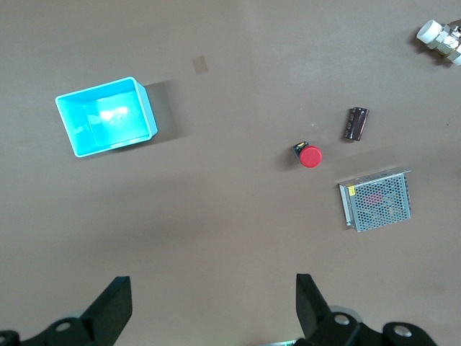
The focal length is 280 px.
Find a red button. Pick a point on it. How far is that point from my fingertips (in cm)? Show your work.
Where the fingertips would meet: pixel (215, 281), depth ≈ 16.4 cm
Red button: pixel (311, 154), depth ≈ 48.8 cm
Forward = object depth - fingertip depth = 48.8 - 16.4 = 32.4 cm
Right of the fingertips ≈ 14.8 cm
Down from the fingertips ≈ -10.0 cm
Straight-line distance = sqrt(forward^2 + right^2 + down^2) = sqrt(32.4^2 + 14.8^2 + (-10.0)^2) = 37.0 cm
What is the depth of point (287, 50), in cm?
52.1
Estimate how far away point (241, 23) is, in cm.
51.1
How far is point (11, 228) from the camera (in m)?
0.60
